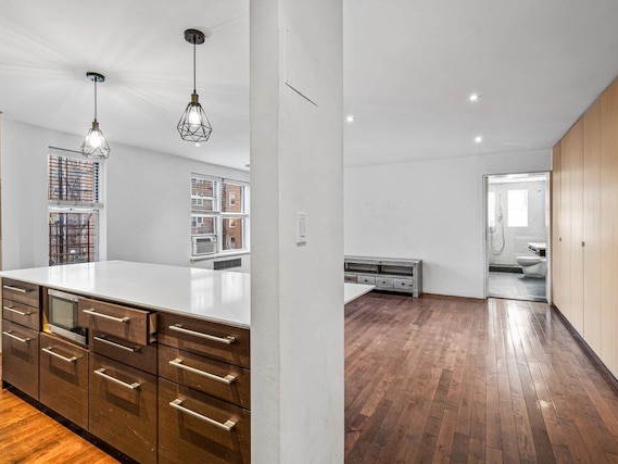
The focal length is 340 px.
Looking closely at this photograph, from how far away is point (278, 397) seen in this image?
1148mm

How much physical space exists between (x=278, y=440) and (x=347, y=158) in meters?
5.18

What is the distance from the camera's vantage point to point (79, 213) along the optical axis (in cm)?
449

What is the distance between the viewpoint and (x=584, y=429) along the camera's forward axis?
211 centimetres

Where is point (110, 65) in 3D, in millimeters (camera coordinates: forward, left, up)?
(2434, 1437, 1201)

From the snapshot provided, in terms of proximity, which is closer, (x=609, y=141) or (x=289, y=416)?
(x=289, y=416)

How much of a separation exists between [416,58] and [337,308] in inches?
72.3

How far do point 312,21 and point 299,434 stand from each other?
1.60 m

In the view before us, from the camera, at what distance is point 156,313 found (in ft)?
5.46

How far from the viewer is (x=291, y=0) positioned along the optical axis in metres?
1.19

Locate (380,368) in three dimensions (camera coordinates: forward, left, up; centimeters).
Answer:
(300, -64, -122)

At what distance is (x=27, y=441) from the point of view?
6.63 feet

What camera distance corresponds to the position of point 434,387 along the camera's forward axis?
2.67m

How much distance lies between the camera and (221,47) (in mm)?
2200

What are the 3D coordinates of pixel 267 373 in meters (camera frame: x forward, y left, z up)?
(1.17, 0.14, -0.49)

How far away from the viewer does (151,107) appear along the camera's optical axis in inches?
131

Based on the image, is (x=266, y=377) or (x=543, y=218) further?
(x=543, y=218)

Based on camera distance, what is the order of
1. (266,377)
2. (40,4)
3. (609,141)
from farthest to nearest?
(609,141) > (40,4) > (266,377)

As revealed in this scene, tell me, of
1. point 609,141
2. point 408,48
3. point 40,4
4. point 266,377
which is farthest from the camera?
point 609,141

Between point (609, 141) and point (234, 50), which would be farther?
point (609, 141)

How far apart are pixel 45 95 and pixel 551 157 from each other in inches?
253

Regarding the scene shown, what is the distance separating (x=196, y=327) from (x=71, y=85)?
2.52 meters

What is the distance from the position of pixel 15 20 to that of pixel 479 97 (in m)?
3.39
